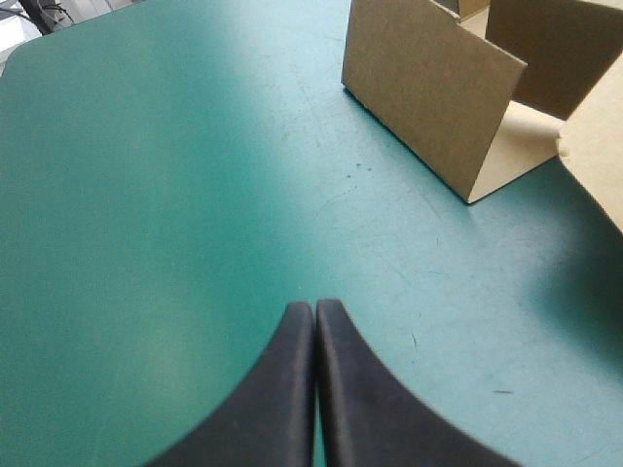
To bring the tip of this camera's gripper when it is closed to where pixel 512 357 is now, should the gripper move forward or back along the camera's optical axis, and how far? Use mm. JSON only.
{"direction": "forward", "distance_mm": 147}

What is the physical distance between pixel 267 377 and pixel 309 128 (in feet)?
1.18

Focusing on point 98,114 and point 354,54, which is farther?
point 98,114

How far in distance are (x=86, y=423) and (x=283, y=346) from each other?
10.45 inches

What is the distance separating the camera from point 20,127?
0.54 m

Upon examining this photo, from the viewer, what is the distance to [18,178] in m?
0.47

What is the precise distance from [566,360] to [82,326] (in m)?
0.31

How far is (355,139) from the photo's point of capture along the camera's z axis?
40.5 cm

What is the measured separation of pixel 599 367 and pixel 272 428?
0.819ft

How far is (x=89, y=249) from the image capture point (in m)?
0.39

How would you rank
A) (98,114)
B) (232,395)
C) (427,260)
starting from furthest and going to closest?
(98,114)
(427,260)
(232,395)

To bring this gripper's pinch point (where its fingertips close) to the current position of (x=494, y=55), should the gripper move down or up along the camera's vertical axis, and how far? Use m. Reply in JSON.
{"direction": "up", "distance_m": 0.120}

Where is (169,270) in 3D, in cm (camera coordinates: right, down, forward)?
(-10.3, 4.6, 35.8)

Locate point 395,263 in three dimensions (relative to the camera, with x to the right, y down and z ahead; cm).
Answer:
(5.8, 3.6, 32.0)

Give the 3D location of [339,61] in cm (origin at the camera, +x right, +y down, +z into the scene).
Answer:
(3.1, -14.7, 48.0)

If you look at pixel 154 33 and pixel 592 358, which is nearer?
pixel 592 358

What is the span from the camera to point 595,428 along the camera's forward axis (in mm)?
237

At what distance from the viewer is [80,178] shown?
453 mm

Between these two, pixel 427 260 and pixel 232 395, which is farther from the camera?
pixel 427 260

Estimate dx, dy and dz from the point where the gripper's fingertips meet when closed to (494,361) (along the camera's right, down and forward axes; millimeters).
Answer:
(101, 52, 147)

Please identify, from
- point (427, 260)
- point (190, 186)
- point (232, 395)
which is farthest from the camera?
point (190, 186)

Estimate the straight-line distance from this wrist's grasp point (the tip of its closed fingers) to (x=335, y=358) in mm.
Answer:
32

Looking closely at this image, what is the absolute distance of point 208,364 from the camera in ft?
1.00

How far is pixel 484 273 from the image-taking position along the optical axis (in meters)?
0.30

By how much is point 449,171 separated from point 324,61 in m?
0.20

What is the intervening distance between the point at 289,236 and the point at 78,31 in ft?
1.65

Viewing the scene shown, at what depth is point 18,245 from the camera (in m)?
0.41
